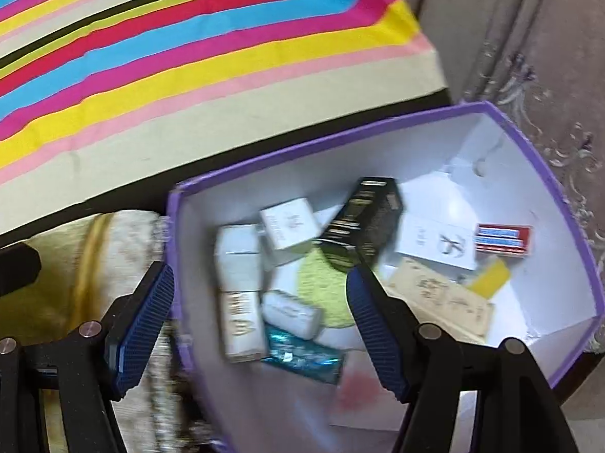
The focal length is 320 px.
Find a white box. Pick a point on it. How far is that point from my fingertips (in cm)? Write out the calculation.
Where the fingertips would meet: at (260, 270), depth ≈ 12.9 cm
White box: at (239, 269), depth ≈ 23.8 cm
Ahead = object depth - fingertip depth = 23.8 - 12.9 = 10.9 cm
Right of the fingertips ≈ -1.5 cm
Down from the fingertips ≈ 2.9 cm
Straight-line distance = √(ahead² + right² + down²) = √(10.9² + (-1.5)² + 2.9²) = 11.4 cm
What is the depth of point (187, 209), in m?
0.213
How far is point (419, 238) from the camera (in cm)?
24.9
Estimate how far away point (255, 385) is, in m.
0.221
